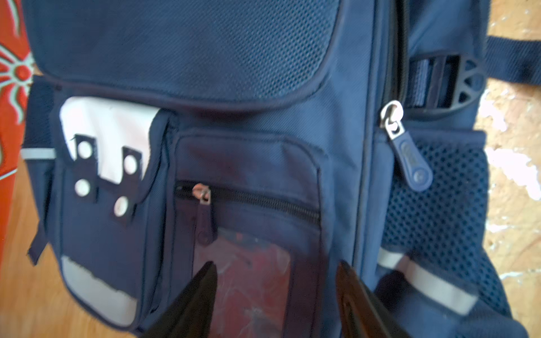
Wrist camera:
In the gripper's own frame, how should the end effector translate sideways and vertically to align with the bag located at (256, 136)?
0.008 meters left / 0.053 meters up
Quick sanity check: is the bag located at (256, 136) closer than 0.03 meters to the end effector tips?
no
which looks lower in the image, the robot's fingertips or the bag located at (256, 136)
the robot's fingertips
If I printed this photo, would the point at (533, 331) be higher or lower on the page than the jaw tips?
lower
